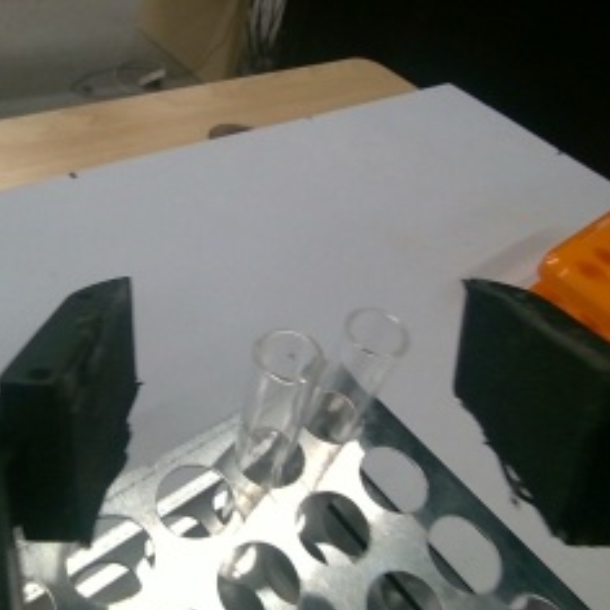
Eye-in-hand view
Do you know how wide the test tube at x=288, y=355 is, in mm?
Roughly 13 millimeters.
